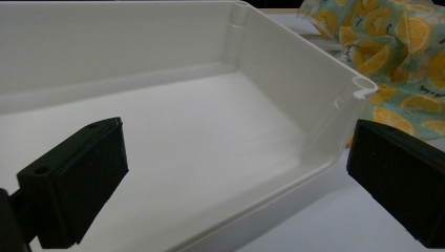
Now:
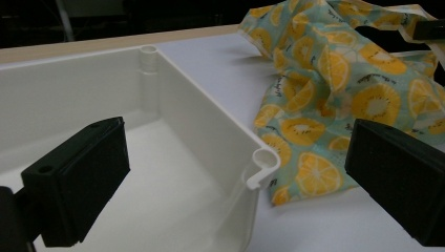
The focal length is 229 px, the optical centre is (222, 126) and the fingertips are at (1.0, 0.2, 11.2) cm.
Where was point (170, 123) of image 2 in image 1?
[249, 74]
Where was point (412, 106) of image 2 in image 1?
out of view
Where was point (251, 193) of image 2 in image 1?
[356, 103]
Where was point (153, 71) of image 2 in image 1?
[241, 25]
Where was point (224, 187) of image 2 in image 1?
[303, 126]
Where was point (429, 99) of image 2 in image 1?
out of view
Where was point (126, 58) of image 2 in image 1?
[218, 10]
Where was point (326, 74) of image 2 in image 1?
[405, 37]
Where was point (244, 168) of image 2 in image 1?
[335, 98]
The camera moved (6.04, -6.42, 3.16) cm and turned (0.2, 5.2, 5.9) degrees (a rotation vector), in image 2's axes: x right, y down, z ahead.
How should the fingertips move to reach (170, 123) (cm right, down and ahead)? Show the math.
In image 1: (249, 74)
Lens distortion: small
Corrected for the turn = (249, 74) rotated by (-0.2, -5.2, -5.9) degrees = (223, 74)
Disparity in x = 223 - 170 = 53 px
Pixels from centre = 223 - 222 = 1 px
Depth = (focal length * move right - pixels from centre * move ahead) / disparity = (229 * 6.04 - 1 * 3.16) / 53 = (1383.16 - 3.16) / 53 = 1380 / 53 = 26.0 cm
Right of the camera = (x - centre x) * depth / focal length = (170 - 222) * 26.0 / 229 = -5.9 cm
Down from the camera = (y - centre y) * depth / focal length = (123 - 126) * 26.0 / 229 = -0.3 cm
Offset = (right, down, depth) - fingertips = (-5.9, -0.3, 26.0) - (1.0, 0.2, 11.2) = (-6.9, -0.5, 14.8) cm
Would closing now pinch that exact spot? no
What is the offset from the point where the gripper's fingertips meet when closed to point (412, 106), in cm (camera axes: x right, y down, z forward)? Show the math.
In image 1: out of view, so can't triangulate
Estimated depth ~ 21.9 cm
Right of the camera ~ 18.4 cm
Down from the camera ~ -1.9 cm
Offset = (right, down, depth) - fingertips = (18.4, -1.9, 21.9) - (1.0, 0.2, 11.2) = (17.4, -2.1, 10.7) cm
Would closing now pinch that exact spot? no
